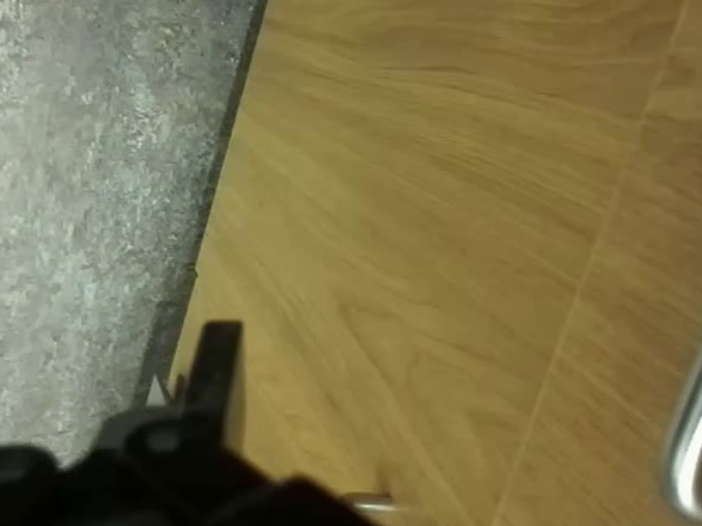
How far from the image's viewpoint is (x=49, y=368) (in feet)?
2.95

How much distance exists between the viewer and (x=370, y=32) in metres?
0.57

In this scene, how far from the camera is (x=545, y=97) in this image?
0.38 m

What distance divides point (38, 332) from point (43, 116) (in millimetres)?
222

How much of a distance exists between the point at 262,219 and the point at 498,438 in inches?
14.46

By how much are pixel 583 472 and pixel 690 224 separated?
9.8cm

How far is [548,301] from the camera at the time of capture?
361mm

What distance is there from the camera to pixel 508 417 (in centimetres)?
37.1

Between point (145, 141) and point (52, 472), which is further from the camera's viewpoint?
point (145, 141)

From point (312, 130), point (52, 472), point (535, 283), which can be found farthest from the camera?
point (312, 130)

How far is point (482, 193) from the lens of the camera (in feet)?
1.37

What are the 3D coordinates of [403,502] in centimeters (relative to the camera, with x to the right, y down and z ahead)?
(2.5, 11.7, 43.4)

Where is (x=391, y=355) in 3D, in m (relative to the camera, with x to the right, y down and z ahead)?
(0.021, 0.049, 0.471)

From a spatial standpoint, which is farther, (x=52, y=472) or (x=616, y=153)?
(x=616, y=153)

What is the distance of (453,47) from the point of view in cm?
46.5

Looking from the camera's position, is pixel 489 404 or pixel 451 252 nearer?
pixel 489 404

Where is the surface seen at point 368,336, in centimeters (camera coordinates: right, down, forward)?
(1.0, 4.1, 49.8)

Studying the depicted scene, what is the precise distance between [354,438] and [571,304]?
0.610 feet

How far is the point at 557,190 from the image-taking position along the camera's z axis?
366 millimetres

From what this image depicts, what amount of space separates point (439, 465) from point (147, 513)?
318 mm

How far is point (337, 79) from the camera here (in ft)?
1.98

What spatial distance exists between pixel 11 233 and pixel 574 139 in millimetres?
643

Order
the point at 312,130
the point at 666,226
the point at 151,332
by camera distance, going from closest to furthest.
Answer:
1. the point at 666,226
2. the point at 312,130
3. the point at 151,332
